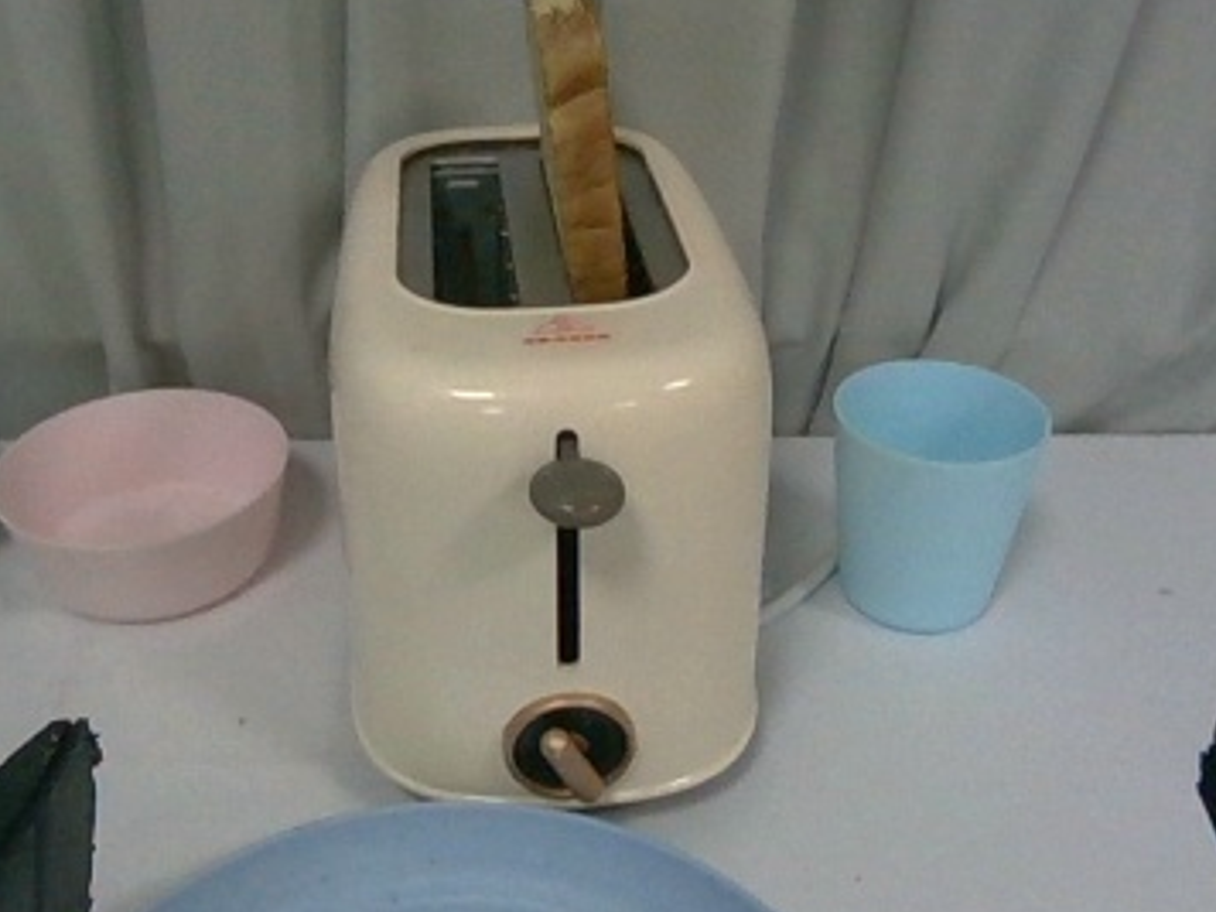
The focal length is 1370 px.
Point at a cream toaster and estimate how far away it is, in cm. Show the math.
Location: (548, 459)
Opposite edges: (339, 466), (766, 466)
Span in the image = 766 - 339 = 427 px
True span ≈ 12.0 cm
Distance from the camera = focal length * true span / span in the image = 1370 * 12.0 / 427 = 38.5 cm
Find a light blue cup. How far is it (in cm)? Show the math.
Location: (930, 544)
Opposite edges: (942, 363), (942, 630)
Span in the image = 630 - 363 = 267 px
True span ≈ 10.0 cm
Distance from the camera = focal length * true span / span in the image = 1370 * 10.0 / 267 = 51.3 cm
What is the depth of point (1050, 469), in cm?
60.3
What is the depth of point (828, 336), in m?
0.586
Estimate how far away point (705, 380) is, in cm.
36.4
